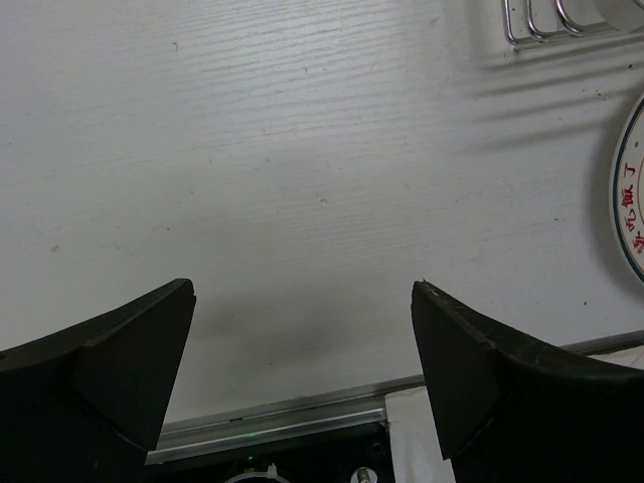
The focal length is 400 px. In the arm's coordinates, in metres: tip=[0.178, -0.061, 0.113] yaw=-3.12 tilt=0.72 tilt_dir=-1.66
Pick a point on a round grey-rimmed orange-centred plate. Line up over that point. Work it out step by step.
Round grey-rimmed orange-centred plate: pixel (627, 180)
Going straight down, the gripper lands at: (291, 244)
Gap right in the picture: about 0.214 m
Gap up in the picture: about 0.040 m
Picture right, in the arm's axes = (cos(yaw), sin(yaw)) = (cos(-3.12), sin(-3.12)) = (-1.000, -0.022)
Picture up, in the arm's axes = (-sin(yaw), cos(yaw)) = (0.022, -1.000)
Move = gap right * picture right + gap up * picture up = 0.214 * (-1.000, -0.022) + 0.040 * (0.022, -1.000) = (-0.213, -0.045) m
Target = tip + move = (0.178, -0.061) + (-0.213, -0.045) = (-0.035, -0.106) m
Length of the move = sqrt((-0.213)^2 + (-0.045)^2) = 0.218 m
Lined up to begin with (within 0.02 m)? 0.218 >= 0.02, so no
